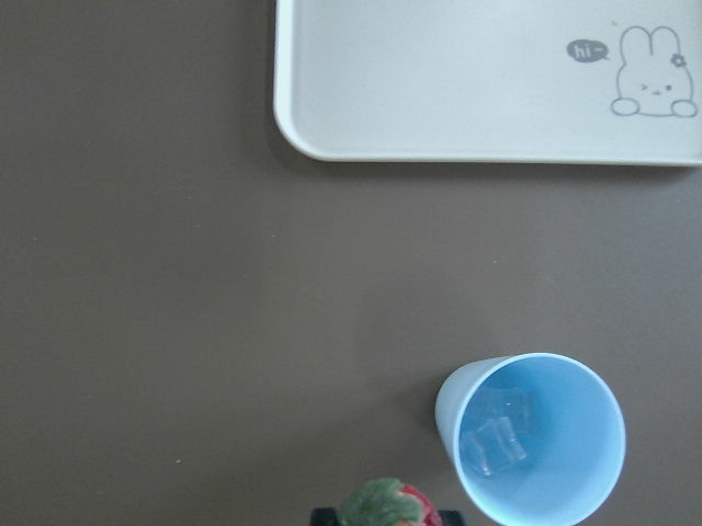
Question: what is distance of pixel 653,382 to the camera
a: 4.3 centimetres
b: 8.3 centimetres
c: 15.9 centimetres
d: 30.4 centimetres
Answer: d

Question: Distance of pixel 170,465 from the lens?
a: 46.6 centimetres
b: 80.0 centimetres
c: 27.1 centimetres
Answer: c

Question: Straight-line distance, pixel 653,382 to pixel 149,54?
a: 83.0 centimetres
b: 54.7 centimetres
c: 36.1 centimetres
Answer: c

Question: How much farther from the viewer is pixel 149,54 than pixel 42,465?
a: 2.0 centimetres
b: 4.2 centimetres
Answer: b

Question: Next, the distance between pixel 170,465 and pixel 353,418.
a: 27.1 centimetres
b: 16.5 centimetres
c: 10.1 centimetres
d: 6.1 centimetres
Answer: c

Question: Pixel 353,418 is how far from the camera?
a: 233.2 centimetres
b: 115.6 centimetres
c: 57.3 centimetres
d: 28.4 centimetres
Answer: d

Question: Which is nearer in depth, pixel 326,301 or pixel 450,422?
a: pixel 450,422
b: pixel 326,301
Answer: a

